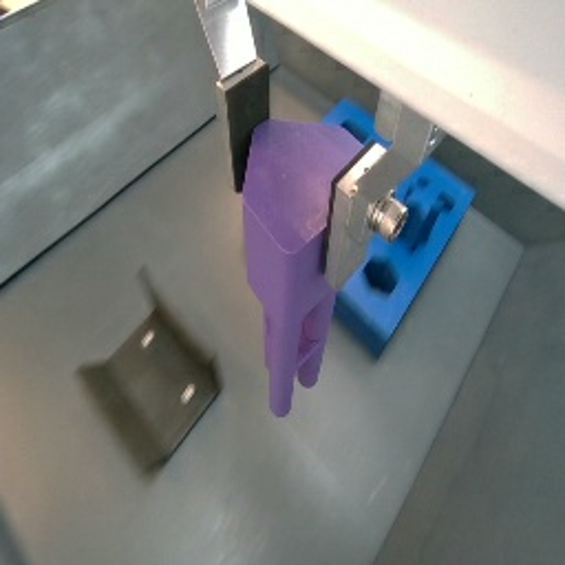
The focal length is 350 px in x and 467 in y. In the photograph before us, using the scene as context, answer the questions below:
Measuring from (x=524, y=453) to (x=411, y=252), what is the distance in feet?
0.65

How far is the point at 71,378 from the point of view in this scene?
1.338 feet

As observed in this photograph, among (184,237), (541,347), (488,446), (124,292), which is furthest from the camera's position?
(184,237)

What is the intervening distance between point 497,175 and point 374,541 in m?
0.41

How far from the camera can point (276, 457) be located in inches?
14.87

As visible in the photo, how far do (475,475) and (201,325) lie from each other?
0.32 m

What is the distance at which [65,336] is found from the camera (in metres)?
0.43

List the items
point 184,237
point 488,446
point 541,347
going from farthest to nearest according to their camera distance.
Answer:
point 184,237 → point 541,347 → point 488,446

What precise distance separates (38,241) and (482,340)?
0.60 metres

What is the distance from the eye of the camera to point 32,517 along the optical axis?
13.71 inches

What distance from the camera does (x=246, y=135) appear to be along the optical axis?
14.8cm

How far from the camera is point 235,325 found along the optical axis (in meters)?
0.44

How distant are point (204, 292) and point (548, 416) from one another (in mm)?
392

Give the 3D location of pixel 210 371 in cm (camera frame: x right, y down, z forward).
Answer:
(-7.1, 7.3, 37.2)

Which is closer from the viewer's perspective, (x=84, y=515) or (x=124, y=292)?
(x=84, y=515)

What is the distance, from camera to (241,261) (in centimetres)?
48.4

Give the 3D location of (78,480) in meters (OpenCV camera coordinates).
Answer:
(-0.211, 0.158, 0.363)

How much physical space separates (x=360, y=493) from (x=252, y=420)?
13.1 centimetres

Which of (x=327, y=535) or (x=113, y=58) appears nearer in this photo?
(x=327, y=535)

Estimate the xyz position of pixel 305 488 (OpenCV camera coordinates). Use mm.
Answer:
(32, 165, 365)

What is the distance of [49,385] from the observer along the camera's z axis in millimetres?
404

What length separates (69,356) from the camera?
41.9 centimetres
